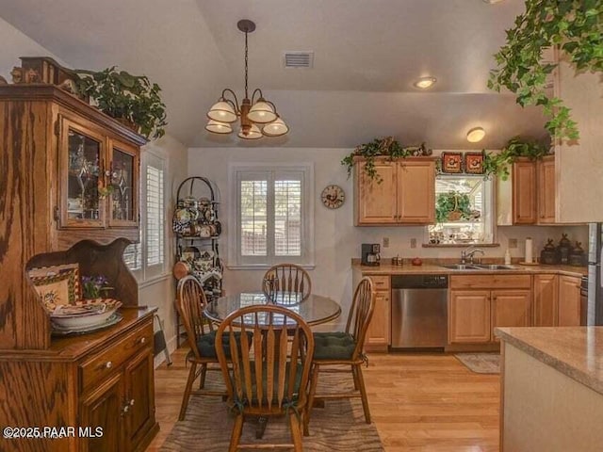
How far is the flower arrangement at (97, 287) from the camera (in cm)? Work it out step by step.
Edge pixels: (82, 288), (113, 288)
Real size ≈ 20.1 cm
Size in the image = 113 − 82 = 31 px
Focal length ≈ 350 px
Distance = focal length × real size ÷ size in the image = 350 × 20.1 ÷ 31 = 226.9 cm
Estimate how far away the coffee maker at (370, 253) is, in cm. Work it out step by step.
Edge pixels: (370, 243), (370, 265)
Real size ≈ 28.2 cm
Size in the image = 265 − 243 = 22 px
Distance = focal length × real size ÷ size in the image = 350 × 28.2 ÷ 22 = 448.6 cm
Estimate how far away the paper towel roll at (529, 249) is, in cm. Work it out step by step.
Edge pixels: (529, 237), (529, 264)
Real size ≈ 34.6 cm
Size in the image = 264 − 237 = 27 px
Distance = focal length × real size ÷ size in the image = 350 × 34.6 ÷ 27 = 448.5 cm
